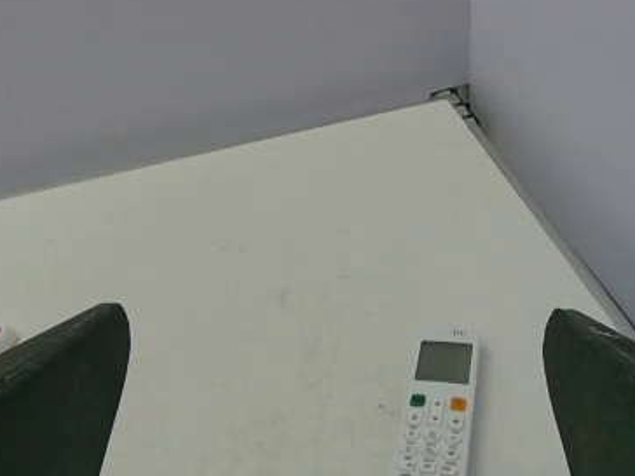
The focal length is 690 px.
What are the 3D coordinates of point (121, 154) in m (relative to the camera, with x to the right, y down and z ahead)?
(-0.218, -0.094, 0.776)

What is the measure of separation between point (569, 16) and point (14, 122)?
1.819 feet

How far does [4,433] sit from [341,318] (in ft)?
1.438

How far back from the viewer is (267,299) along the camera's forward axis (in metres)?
0.558

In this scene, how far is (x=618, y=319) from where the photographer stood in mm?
509

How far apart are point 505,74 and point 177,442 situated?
18.82 inches

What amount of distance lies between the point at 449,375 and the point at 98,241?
0.358 meters

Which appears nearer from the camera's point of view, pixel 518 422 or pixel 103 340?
pixel 103 340

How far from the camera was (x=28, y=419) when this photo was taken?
105 millimetres

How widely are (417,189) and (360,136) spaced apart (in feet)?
0.369

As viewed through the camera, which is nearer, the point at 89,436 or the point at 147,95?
the point at 89,436

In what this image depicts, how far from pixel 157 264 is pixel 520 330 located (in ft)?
1.026

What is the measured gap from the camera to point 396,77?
0.783 metres

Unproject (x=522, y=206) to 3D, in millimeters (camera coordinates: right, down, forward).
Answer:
(181, -28, 599)

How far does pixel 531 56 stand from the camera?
2.058 ft

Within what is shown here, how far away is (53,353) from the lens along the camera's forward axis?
114mm

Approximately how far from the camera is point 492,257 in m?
0.556

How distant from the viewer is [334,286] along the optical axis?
55.8 centimetres

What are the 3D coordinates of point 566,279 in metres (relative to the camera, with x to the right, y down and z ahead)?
(0.194, 0.033, 0.526)

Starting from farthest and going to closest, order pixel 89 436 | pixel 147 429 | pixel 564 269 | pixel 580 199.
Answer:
pixel 580 199
pixel 564 269
pixel 147 429
pixel 89 436

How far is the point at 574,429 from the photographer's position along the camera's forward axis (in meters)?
0.127

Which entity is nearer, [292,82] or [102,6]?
[102,6]

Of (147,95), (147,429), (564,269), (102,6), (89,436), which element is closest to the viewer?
(89,436)
